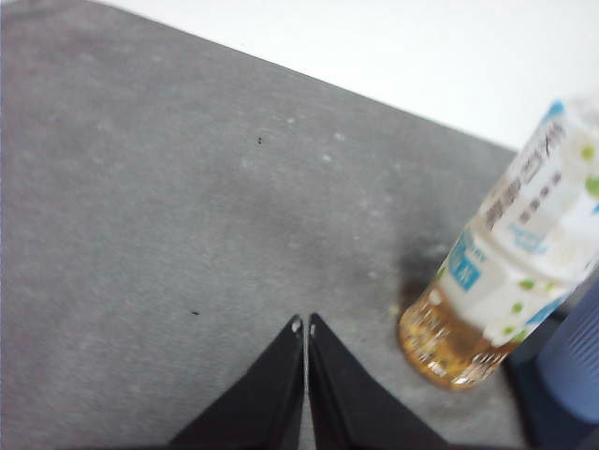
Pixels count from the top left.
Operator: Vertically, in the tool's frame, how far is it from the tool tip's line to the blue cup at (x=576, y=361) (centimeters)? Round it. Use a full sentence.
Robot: Measured in the wrist cam image, the blue cup at (x=576, y=361)'s vertical distance from the end effector's aim line is 11 cm down.
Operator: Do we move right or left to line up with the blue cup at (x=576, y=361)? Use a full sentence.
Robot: Relative to my fingers, the blue cup at (x=576, y=361) is on my right.
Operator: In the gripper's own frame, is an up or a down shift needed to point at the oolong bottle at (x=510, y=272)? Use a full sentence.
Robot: In the gripper frame, pointing straight at the oolong bottle at (x=510, y=272) requires the gripper to move down.
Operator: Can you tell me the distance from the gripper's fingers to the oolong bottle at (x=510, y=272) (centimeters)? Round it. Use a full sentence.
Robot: Right now, the oolong bottle at (x=510, y=272) is 14 cm from the gripper tips.
